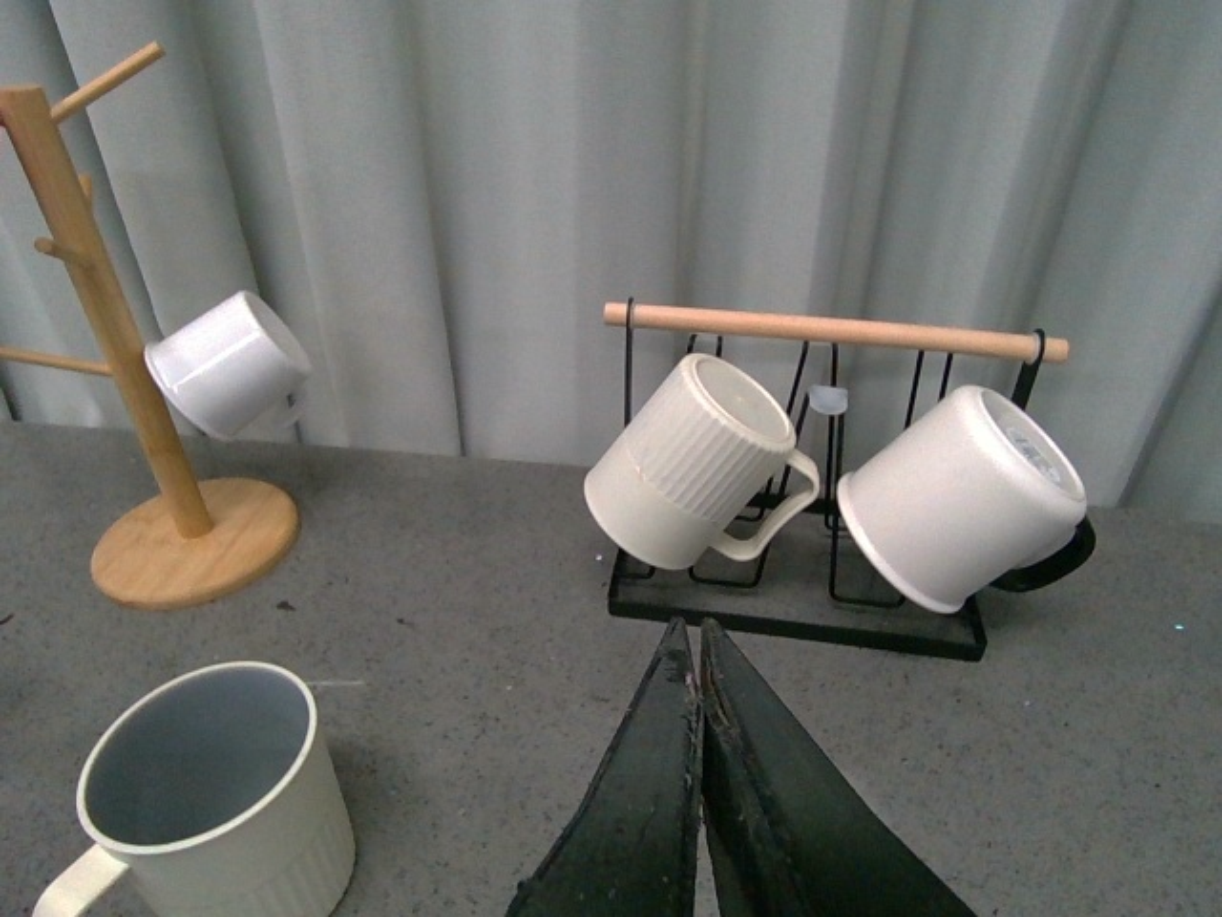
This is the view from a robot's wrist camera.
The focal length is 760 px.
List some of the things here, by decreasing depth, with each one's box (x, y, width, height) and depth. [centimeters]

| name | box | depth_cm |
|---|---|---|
| gray curtain | [0, 0, 1222, 522] | 52.4 |
| wooden mug tree | [0, 44, 300, 565] | 51.7 |
| black dish rack | [607, 300, 439, 361] | 49.9 |
| white mug | [145, 290, 166, 149] | 44.5 |
| white mug | [584, 353, 235, 216] | 38.0 |
| white mug | [836, 386, 250, 227] | 36.0 |
| white mug | [34, 661, 321, 256] | 32.6 |

